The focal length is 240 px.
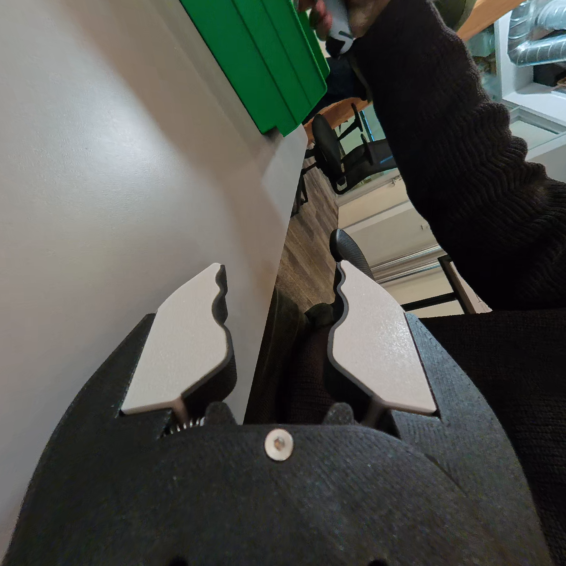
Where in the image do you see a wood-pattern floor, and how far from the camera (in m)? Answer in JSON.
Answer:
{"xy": [306, 245], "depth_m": 2.319}

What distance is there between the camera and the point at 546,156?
2.208 m

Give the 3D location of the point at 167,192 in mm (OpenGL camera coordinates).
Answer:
(-80, 63, -165)

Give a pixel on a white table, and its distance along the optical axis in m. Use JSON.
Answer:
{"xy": [107, 183], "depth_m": 0.132}

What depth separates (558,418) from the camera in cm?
17.6

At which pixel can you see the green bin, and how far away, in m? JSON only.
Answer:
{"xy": [269, 61], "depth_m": 0.276}

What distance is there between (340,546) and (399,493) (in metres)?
0.014

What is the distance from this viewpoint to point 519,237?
27.0 cm

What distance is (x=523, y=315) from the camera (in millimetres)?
244

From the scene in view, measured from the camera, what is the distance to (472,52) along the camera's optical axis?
3.925 metres

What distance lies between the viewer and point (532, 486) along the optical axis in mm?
164

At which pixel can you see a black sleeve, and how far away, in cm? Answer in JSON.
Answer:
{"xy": [459, 153], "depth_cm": 27.4}

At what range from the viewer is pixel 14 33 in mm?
116

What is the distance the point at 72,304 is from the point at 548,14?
14.180 feet

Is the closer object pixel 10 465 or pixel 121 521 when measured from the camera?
pixel 121 521

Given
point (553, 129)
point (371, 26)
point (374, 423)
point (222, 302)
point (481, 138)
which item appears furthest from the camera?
point (553, 129)

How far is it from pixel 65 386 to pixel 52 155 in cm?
10.7

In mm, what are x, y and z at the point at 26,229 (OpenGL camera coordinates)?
(-105, 22, -98)

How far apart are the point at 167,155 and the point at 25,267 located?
0.121m

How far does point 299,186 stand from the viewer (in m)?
2.158

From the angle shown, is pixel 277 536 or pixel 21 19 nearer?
pixel 277 536
